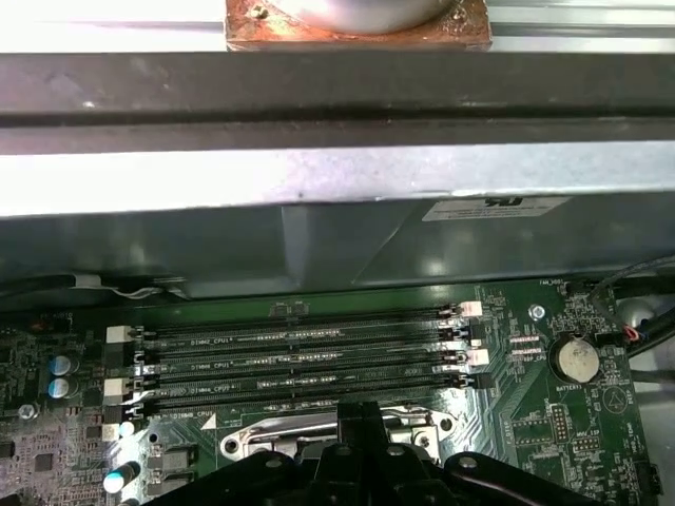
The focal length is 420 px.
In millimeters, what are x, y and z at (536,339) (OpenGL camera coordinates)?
(96, -40, -200)

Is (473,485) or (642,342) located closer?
(473,485)

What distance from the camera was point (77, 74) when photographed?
0.045m

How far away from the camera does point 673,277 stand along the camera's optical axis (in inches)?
9.05

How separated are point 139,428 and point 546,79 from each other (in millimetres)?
188

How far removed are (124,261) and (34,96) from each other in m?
0.093

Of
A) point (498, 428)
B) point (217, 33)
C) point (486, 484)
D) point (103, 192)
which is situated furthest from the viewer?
point (217, 33)

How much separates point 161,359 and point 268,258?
0.265 ft

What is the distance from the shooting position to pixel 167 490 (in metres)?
0.165

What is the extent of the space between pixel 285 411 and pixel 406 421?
5.3cm

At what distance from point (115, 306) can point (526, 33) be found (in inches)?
11.15

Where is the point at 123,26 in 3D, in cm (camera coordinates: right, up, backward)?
(-12.0, 13.1, -23.4)

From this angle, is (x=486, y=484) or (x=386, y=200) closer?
(x=386, y=200)

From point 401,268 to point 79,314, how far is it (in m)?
0.140

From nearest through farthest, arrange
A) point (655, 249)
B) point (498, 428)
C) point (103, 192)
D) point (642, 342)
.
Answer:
point (103, 192), point (655, 249), point (498, 428), point (642, 342)

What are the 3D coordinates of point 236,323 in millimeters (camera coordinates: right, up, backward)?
(-44, -29, -186)

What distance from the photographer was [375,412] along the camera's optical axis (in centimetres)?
13.8

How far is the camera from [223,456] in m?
0.175

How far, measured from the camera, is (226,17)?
0.234 m

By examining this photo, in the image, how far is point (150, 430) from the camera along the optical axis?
17.4 cm

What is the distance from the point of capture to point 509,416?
191 mm

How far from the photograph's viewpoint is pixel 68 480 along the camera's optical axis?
0.550ft

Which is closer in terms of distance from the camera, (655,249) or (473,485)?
(473,485)
